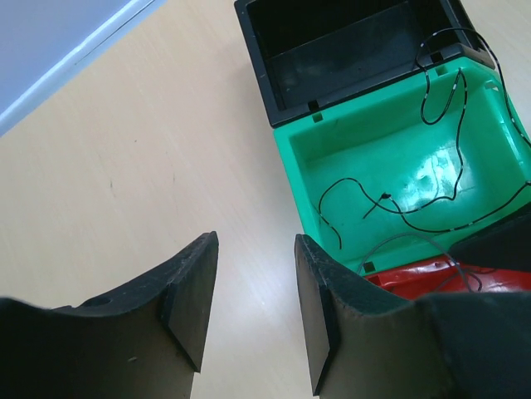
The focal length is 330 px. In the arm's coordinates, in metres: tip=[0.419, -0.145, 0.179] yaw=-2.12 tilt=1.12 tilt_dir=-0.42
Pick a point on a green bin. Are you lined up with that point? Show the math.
Green bin: pixel (332, 158)
Going straight down, the gripper lands at: (306, 256)
Error right in the picture ≈ 0.028 m
Error up in the picture ≈ 0.090 m
Picture right, in the arm's axes = (cos(yaw), sin(yaw)) = (cos(-2.12), sin(-2.12)) = (-0.522, -0.853)
Picture up, in the arm's axes = (-sin(yaw), cos(yaw)) = (0.853, -0.522)
Move = error right · picture right + error up · picture up = 0.028 · (-0.522, -0.853) + 0.090 · (0.853, -0.522) = (0.062, -0.071) m
Target = tip + move = (0.419, -0.145) + (0.062, -0.071) = (0.481, -0.216) m
Length of the move = √(0.062² + (-0.071)²) = 0.094 m
Lined up (within 0.02 m)? 0.094 ≥ 0.02, so no
